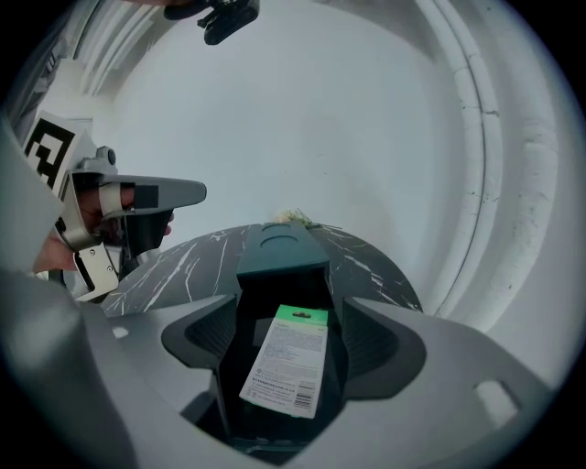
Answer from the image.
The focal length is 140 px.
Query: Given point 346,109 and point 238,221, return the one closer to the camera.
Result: Point 346,109 is closer.
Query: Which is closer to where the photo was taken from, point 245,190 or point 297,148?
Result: Closer: point 297,148
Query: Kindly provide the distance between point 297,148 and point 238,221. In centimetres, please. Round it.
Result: About 45 cm.
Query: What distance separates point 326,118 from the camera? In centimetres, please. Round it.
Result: Depth: 45 cm.
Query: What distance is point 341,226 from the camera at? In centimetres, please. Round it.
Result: That's 60 cm.
